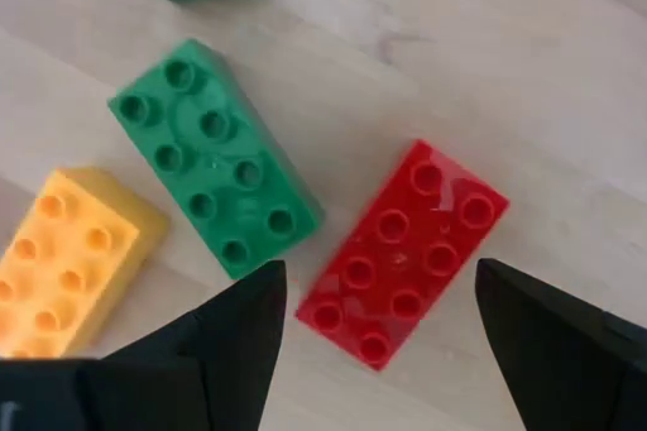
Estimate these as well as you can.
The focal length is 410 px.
(1) Closer to the gripper's fingertips: the green brick at (214, 157) or the red brick at (405, 253)?
A. the green brick
B. the red brick
Solution: B
(2) Which way across the photo must the red brick at (405, 253) be dragged so that it reaches the yellow brick at (60, 262)? Select right or left.
A. right
B. left
Solution: B
(3) In the camera image, is the yellow brick at (60, 262) up or down from the green brick at (214, 157)?
A. up
B. down
Solution: B
